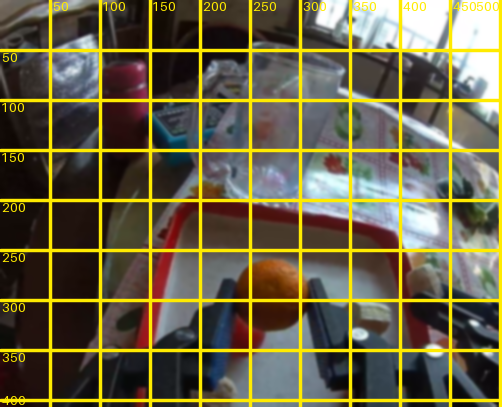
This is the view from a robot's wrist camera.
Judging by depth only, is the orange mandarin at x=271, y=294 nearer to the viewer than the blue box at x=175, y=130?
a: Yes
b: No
a
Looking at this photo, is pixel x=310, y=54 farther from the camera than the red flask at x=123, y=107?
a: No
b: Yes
a
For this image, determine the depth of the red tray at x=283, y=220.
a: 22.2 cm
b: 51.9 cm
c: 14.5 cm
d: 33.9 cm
a
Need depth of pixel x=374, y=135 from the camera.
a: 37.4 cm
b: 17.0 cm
a
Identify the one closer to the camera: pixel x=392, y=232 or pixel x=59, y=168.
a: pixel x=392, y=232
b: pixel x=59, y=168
a
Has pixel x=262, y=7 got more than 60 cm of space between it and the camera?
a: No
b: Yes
b
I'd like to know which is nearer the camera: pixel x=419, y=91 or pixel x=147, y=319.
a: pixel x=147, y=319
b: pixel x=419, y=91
a
